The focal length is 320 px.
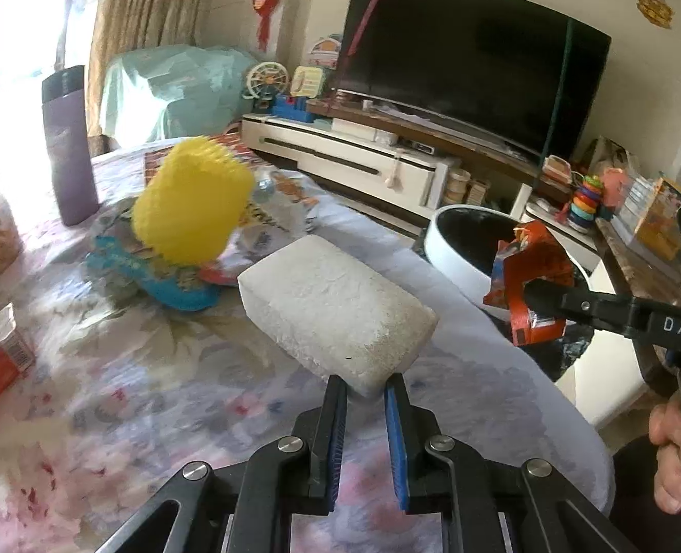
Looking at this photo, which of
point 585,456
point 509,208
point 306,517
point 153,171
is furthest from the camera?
point 509,208

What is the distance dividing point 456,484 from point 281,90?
1888mm

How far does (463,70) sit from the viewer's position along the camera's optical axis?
1.074 meters

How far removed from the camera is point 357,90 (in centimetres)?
138.9

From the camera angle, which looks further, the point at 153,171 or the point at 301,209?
the point at 153,171

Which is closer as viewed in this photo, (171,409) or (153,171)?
(171,409)

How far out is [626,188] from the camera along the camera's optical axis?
0.642 m

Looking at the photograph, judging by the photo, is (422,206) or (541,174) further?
(422,206)

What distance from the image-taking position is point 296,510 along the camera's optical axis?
0.062m

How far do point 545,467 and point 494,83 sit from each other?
4.642 feet

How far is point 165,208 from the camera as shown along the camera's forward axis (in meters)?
0.175

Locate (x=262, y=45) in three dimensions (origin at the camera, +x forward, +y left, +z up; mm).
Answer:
(1551, 513, 1445)

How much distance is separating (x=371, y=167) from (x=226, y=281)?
123.8 cm

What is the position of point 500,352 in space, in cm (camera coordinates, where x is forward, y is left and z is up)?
(21.4, -12.1, -5.7)

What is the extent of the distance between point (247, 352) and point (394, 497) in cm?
12.4

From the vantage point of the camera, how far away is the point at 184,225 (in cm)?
18.5

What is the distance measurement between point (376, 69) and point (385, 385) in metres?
1.574

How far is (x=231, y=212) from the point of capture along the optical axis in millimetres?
205

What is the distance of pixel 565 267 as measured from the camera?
0.147 metres

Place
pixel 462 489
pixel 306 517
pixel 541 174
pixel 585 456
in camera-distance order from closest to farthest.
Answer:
pixel 462 489
pixel 306 517
pixel 585 456
pixel 541 174

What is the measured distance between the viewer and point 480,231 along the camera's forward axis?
1.256 feet

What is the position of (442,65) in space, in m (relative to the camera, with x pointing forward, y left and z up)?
(1.114, -0.416, 0.939)

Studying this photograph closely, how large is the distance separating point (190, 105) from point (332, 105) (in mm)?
733
